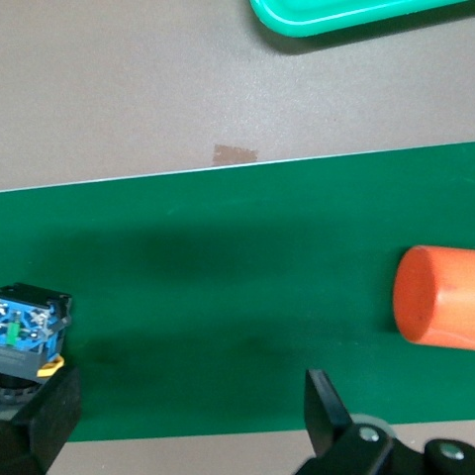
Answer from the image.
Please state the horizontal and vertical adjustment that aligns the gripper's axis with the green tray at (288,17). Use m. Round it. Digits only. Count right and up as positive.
(+0.05, +0.18)

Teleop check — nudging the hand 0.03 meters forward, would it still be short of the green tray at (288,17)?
Yes

